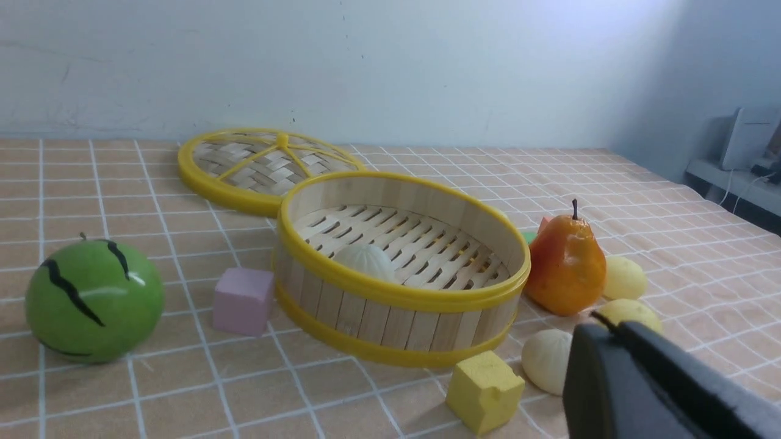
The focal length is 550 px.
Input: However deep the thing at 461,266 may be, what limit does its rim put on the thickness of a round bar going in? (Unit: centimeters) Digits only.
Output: 21.1
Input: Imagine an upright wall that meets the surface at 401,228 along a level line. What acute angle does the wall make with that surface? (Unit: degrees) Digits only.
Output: 90
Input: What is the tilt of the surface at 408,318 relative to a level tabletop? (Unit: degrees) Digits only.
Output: 88
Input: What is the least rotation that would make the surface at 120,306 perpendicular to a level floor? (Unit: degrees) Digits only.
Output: 27
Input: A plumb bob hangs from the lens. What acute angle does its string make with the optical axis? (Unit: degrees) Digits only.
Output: 65
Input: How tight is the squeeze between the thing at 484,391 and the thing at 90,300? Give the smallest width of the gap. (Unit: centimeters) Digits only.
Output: 19.0
